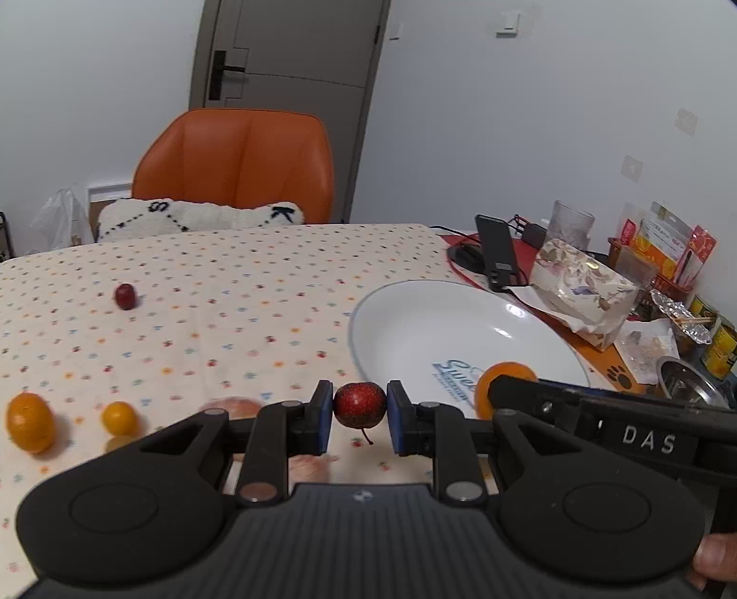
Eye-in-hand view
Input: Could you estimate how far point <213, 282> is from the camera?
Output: 33.9 centimetres
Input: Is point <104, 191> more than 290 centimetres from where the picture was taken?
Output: No
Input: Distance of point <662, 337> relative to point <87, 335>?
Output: 71.3 centimetres
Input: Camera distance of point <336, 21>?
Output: 126.6 centimetres
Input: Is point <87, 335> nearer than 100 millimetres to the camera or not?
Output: No
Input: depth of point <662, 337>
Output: 39.5 centimetres
